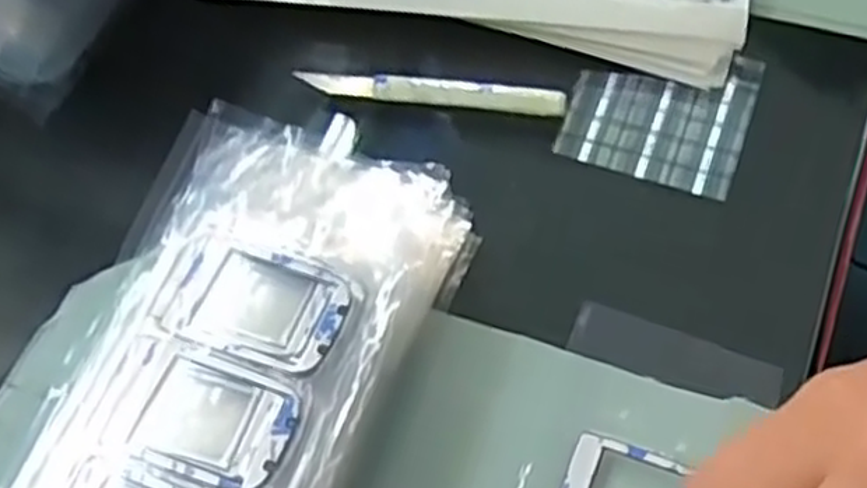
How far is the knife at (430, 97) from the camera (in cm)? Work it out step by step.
Opposite edges: (299, 79), (567, 104)
Real span parallel to the image plane ~ 11.0 cm
Span in the image = sqrt((567 - 299)**2 + (104 - 79)**2) = 269 px
Focal length ~ 940 px
Distance from the camera = focal length * real span / span in the image = 940 * 11.0 / 269 = 38.4 cm
